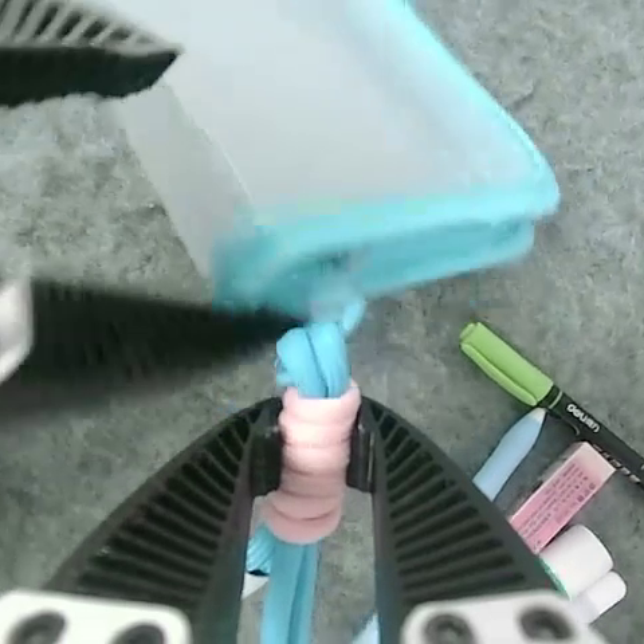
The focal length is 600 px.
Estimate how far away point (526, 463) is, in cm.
25.4
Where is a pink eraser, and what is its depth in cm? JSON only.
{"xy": [560, 495], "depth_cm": 24.5}
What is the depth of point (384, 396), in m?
0.257
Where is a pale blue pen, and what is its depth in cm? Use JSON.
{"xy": [509, 455], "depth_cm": 24.8}
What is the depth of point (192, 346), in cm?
12.1
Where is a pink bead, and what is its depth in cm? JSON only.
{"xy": [313, 455], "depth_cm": 12.0}
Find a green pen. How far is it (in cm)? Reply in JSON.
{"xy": [582, 431], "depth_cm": 25.0}
